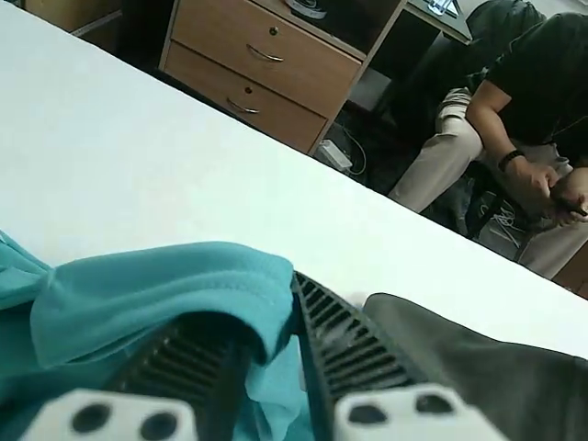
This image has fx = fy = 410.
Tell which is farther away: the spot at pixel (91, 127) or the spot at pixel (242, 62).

the spot at pixel (242, 62)

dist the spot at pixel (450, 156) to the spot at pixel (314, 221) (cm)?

93.3 centimeters

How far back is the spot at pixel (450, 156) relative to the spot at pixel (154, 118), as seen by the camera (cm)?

81.0 centimeters

